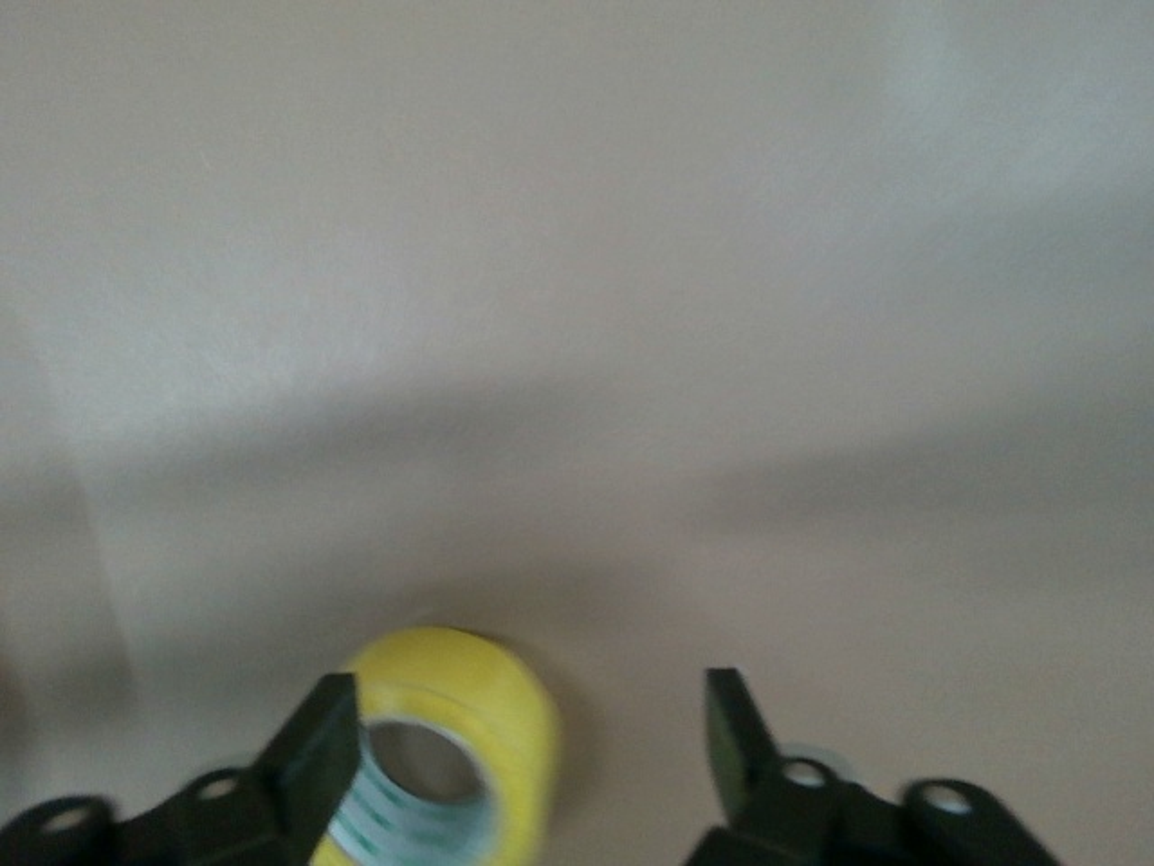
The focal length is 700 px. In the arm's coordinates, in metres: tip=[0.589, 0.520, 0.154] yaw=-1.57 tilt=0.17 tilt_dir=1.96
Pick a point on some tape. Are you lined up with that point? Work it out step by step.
Tape: pixel (446, 681)
Where the gripper would land: (606, 512)
Gap right in the picture ≈ -0.061 m
Gap up in the picture ≈ -0.062 m
Picture right, in the arm's axes = (cos(yaw), sin(yaw)) = (cos(-1.57), sin(-1.57)) = (0.001, -1.000)
Picture up, in the arm's axes = (-sin(yaw), cos(yaw)) = (1.000, 0.001)
Move = gap right * picture right + gap up * picture up = -0.061 * (0.001, -1.000) + (-0.062) * (1.000, 0.001) = (-0.062, 0.061) m
Target = tip + move = (0.589, 0.520) + (-0.062, 0.061) = (0.527, 0.581) m
Distance to move = sqrt((-0.062)^2 + 0.061^2) = 0.087 m
Lined up (within 0.02 m)? 0.087 >= 0.02, so no
